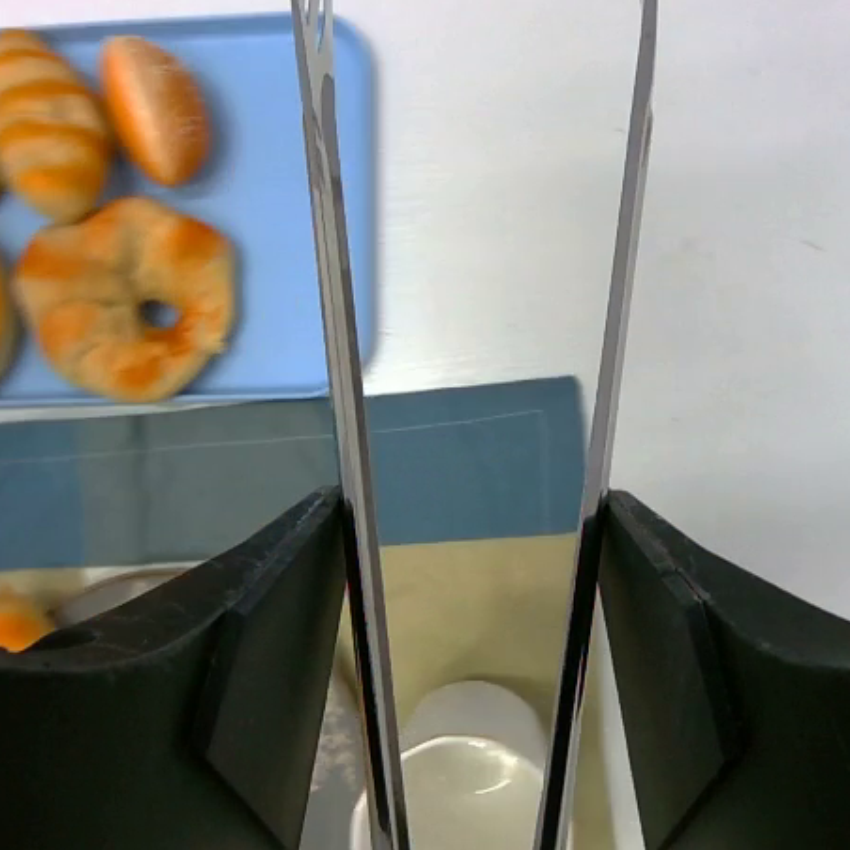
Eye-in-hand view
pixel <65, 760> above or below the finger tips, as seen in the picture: below
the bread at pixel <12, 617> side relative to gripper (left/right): left
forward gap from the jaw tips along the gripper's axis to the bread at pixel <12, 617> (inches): 3
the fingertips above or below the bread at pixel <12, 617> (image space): above
